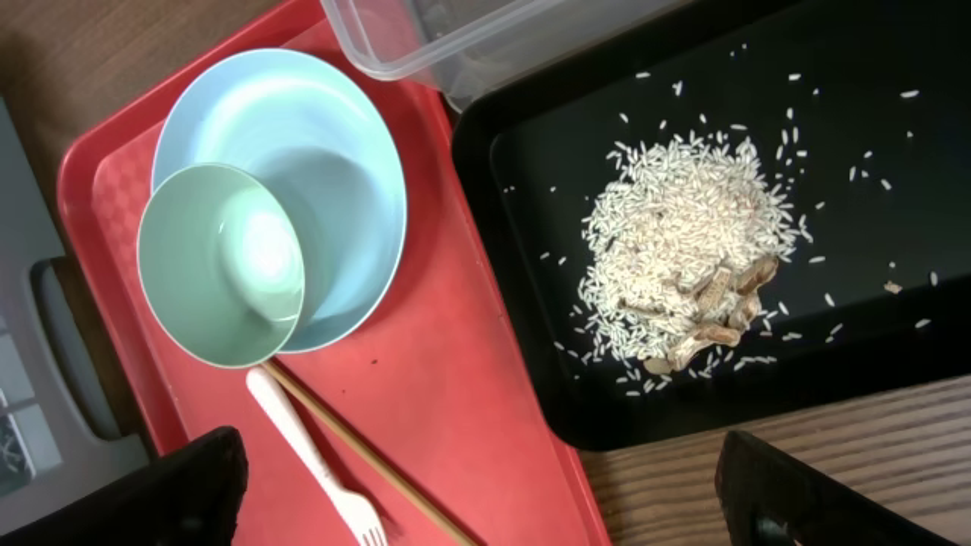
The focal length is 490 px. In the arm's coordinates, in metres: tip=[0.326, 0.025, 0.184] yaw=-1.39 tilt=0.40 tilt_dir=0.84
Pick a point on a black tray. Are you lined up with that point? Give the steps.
Black tray: pixel (868, 47)
Where the gripper would land: (566, 296)
Gap right in the image: about 0.136 m
Gap up in the image: about 0.122 m
Image right, in the arm's axes = (cos(yaw), sin(yaw)) = (cos(-1.39), sin(-1.39)) = (0.180, -0.984)
Image up, in the arm's axes = (-sin(yaw), cos(yaw)) = (0.984, 0.180)
Move = gap right * image right + gap up * image up = 0.136 * (0.180, -0.984) + 0.122 * (0.984, 0.180) = (0.145, -0.112) m
Target = tip + move = (0.326, 0.025) + (0.145, -0.112) = (0.471, -0.087) m
Length of the move = sqrt(0.145^2 + (-0.112)^2) = 0.183 m
Lined up (within 0.02 m)? 0.183 >= 0.02, so no
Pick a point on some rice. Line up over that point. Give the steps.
Rice: pixel (689, 217)
Where the gripper would land: (566, 296)
Gap right in the image: about 0.061 m
Gap up in the image: about 0.045 m
Image right, in the arm's axes = (cos(yaw), sin(yaw)) = (cos(-1.39), sin(-1.39)) = (0.180, -0.984)
Image up, in the arm's axes = (-sin(yaw), cos(yaw)) = (0.984, 0.180)
Move = gap right * image right + gap up * image up = 0.061 * (0.180, -0.984) + 0.045 * (0.984, 0.180) = (0.055, -0.052) m
Target = tip + move = (0.326, 0.025) + (0.055, -0.052) = (0.381, -0.027) m
Length of the move = sqrt(0.055^2 + (-0.052)^2) = 0.076 m
Lined up to begin with (within 0.02 m)? 0.076 >= 0.02, so no
